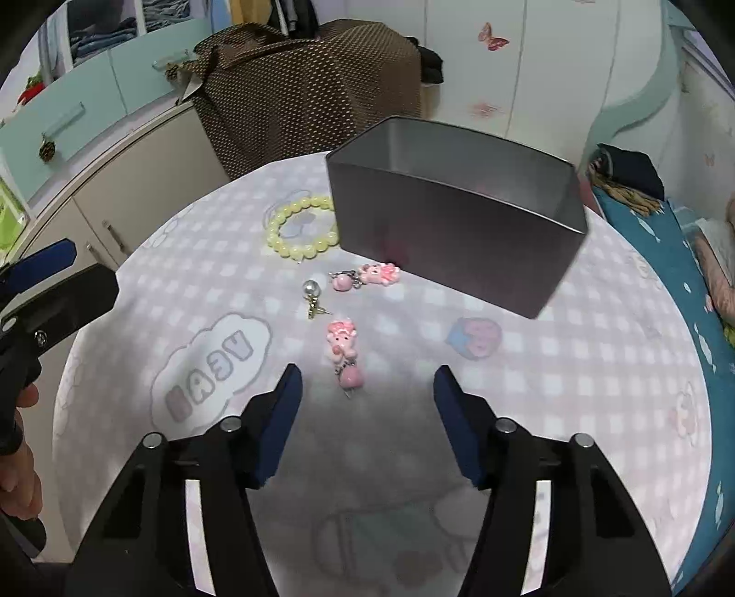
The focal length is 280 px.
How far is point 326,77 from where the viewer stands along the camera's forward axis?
0.434 meters

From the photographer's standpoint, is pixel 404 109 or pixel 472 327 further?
pixel 404 109

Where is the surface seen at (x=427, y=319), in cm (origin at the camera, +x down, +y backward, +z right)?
(1.1, -15.6, 3.3)

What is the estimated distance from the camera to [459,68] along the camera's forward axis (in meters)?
0.833

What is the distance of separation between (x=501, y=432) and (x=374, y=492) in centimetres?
6.7

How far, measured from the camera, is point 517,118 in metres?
0.902

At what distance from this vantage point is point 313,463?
112mm

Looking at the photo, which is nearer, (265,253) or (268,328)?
(268,328)

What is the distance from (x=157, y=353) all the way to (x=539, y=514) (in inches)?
9.39

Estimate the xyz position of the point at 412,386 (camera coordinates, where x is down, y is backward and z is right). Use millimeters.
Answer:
(43, -133, 22)

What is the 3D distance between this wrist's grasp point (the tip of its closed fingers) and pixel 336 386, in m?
0.019

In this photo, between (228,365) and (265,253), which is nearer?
(228,365)

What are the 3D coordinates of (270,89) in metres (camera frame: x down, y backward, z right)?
(-0.482, -0.492, -0.221)

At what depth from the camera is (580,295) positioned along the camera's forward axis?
0.157 metres

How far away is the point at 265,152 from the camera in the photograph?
66.6 cm

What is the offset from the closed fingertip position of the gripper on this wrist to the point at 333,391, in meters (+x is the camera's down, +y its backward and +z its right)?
(0.009, -0.005, -0.018)

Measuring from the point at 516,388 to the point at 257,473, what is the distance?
12.4 cm

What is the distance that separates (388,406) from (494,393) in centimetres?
5.4

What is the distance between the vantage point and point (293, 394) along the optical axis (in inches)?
4.05

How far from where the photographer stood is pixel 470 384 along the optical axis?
131mm

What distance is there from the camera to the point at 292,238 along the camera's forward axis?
20.5 centimetres

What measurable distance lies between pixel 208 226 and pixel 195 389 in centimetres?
15.8

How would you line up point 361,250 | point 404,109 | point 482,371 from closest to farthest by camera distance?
1. point 482,371
2. point 361,250
3. point 404,109

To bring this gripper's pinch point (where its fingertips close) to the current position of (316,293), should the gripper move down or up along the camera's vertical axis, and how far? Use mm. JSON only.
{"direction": "up", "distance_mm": 40}

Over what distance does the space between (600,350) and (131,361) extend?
1.028ft

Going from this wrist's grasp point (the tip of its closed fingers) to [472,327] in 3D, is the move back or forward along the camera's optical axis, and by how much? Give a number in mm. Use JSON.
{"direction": "forward", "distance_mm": 21}

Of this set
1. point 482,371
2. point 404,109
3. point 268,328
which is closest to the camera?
point 482,371
